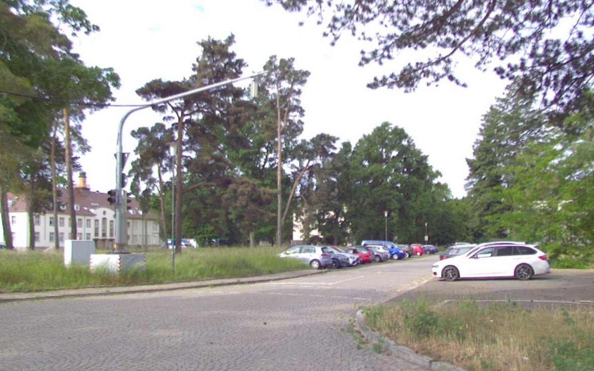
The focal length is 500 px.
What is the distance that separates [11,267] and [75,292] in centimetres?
218

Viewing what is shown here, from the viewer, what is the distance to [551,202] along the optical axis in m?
26.1

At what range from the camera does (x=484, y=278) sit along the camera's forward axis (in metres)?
20.0

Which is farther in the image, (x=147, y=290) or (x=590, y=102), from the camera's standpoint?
(x=147, y=290)

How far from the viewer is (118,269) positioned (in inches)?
707

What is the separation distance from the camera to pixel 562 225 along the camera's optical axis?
93.8 feet

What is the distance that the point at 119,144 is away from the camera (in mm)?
19373

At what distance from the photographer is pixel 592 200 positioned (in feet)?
83.5

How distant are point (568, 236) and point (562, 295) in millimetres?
13362

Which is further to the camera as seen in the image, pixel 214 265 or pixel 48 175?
pixel 48 175

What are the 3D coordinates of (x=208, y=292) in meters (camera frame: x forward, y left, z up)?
(17.10, 3.04, -3.60)

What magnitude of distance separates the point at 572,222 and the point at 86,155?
47.8 m

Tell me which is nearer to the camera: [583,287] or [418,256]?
[583,287]

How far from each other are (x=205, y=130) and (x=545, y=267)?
2506cm

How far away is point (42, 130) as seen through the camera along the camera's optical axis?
97.6 feet

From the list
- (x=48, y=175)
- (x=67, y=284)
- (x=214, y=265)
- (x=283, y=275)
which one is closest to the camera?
(x=67, y=284)

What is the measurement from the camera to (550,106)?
545 inches

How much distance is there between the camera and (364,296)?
15414 millimetres

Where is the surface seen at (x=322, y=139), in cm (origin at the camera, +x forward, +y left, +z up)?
(8044, -400, 705)

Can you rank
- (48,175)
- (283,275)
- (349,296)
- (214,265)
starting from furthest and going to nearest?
(48,175) → (283,275) → (214,265) → (349,296)

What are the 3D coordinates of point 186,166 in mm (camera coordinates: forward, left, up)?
(36746, 7988, 1317)

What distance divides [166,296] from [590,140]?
21739 millimetres

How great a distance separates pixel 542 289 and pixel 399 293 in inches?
178
